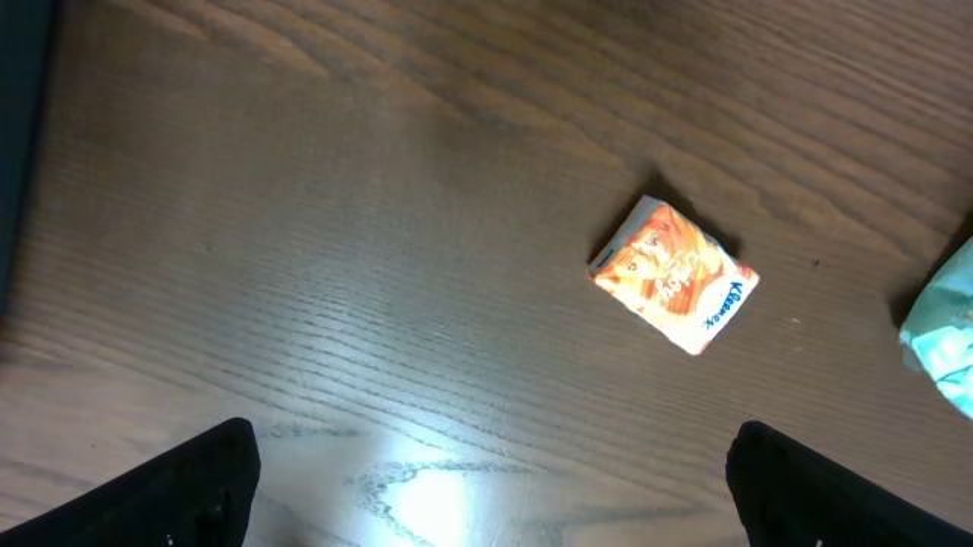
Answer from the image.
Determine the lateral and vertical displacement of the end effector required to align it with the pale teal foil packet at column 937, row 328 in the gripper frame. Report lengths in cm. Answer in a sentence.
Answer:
In the gripper's own frame, pointing the fingers straight at the pale teal foil packet at column 937, row 328 calls for a shift of 25.1 centimetres right and 7.6 centimetres down.
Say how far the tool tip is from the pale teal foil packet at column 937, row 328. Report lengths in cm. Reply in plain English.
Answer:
Straight-line range from the fingertips to the pale teal foil packet at column 937, row 328: 30.9 centimetres.
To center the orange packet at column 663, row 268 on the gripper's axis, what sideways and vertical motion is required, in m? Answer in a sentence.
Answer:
The alignment correction needed for the orange packet at column 663, row 268 in the end effector's frame is 0.087 metres right and 0.033 metres down.
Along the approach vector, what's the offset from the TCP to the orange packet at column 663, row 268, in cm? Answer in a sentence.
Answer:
Depth-wise, along the approach, the orange packet at column 663, row 268 lies in front of the fingers by 15.2 centimetres.
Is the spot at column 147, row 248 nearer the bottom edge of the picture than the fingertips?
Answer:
No.
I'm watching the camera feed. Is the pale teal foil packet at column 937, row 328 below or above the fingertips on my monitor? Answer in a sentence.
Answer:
In the picture, the pale teal foil packet at column 937, row 328 is above the fingertips.
